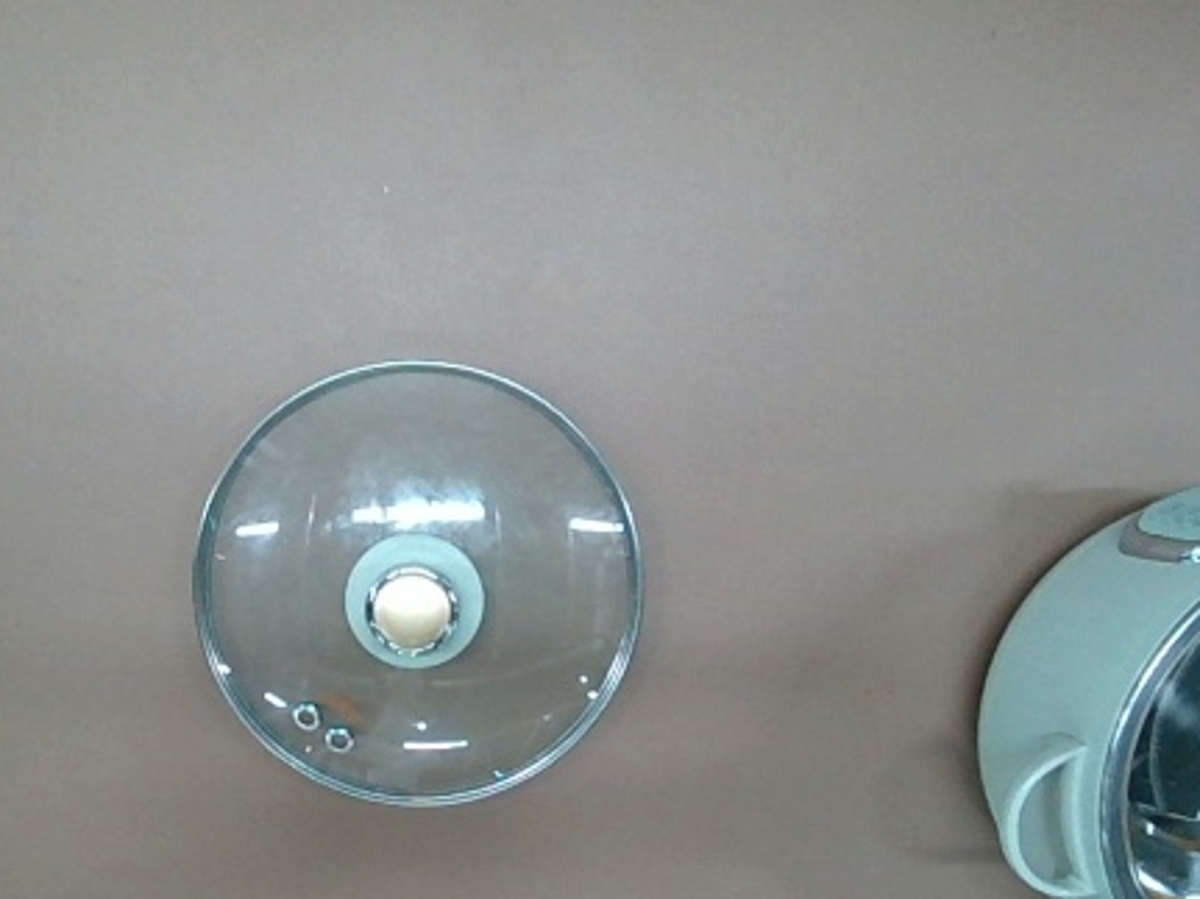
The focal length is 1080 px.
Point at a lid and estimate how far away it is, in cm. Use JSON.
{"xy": [416, 585], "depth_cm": 52.5}
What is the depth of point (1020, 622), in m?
0.560
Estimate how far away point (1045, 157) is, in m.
0.543
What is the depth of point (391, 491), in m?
0.568
